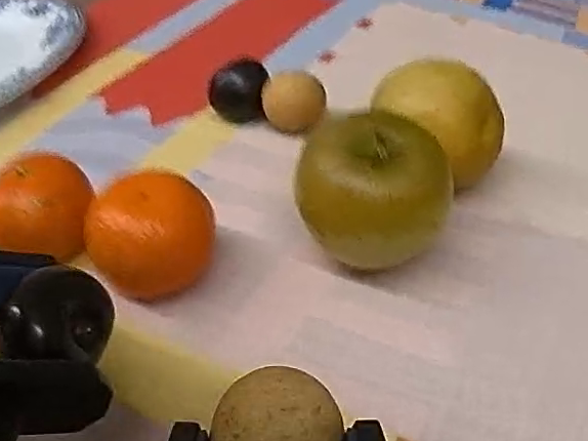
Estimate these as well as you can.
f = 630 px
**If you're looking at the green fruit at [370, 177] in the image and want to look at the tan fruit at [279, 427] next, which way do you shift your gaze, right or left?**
Left

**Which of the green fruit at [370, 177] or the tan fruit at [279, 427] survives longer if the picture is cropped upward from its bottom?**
The green fruit

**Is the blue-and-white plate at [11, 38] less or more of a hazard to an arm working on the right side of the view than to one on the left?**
Less

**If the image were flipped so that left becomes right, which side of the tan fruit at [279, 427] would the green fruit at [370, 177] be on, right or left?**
Left

